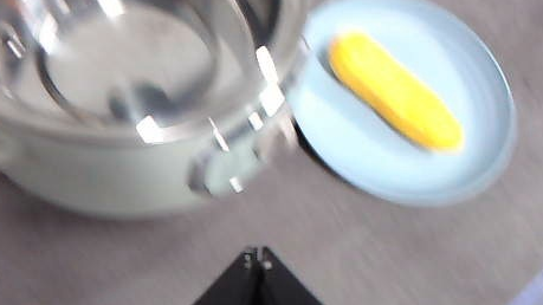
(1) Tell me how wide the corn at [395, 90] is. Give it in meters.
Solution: 0.045 meters
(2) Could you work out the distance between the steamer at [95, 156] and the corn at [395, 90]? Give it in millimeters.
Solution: 266 millimeters
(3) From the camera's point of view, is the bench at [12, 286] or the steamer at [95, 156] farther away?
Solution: the bench
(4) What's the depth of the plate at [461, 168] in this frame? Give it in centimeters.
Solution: 45.6 centimeters
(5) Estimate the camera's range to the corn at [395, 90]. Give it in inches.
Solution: 17.9 inches
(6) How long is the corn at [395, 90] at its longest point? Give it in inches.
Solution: 5.7 inches
